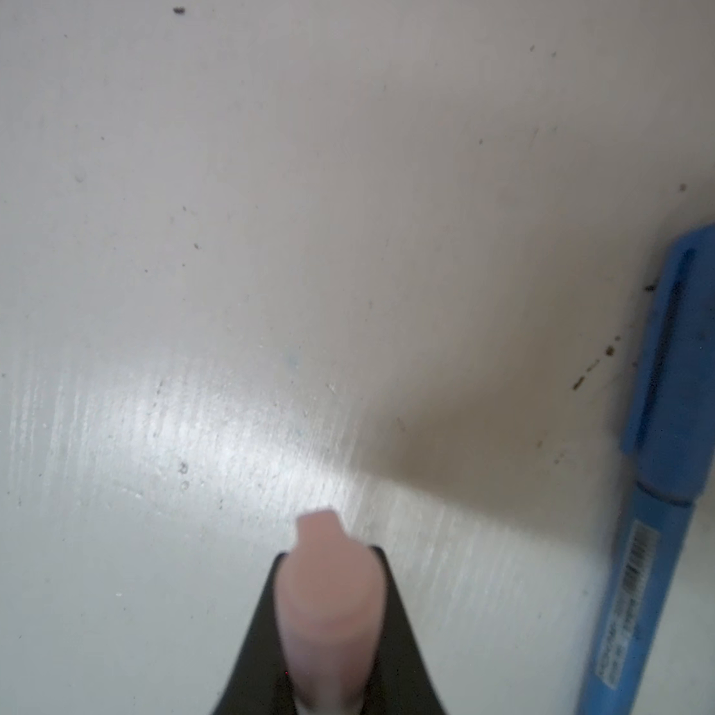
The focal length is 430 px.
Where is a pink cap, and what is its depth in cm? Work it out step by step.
Position in the image: (332, 680)
Edge pixels: (275, 609), (384, 609)
Size in pixels = 384 - 275 = 109 px
True size: about 1.7 cm
Depth = focal length * true size / size in pixels = 430 * 1.7 / 109 = 6.7 cm
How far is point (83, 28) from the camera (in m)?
0.113
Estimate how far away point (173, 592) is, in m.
0.139
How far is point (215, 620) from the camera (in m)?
0.138
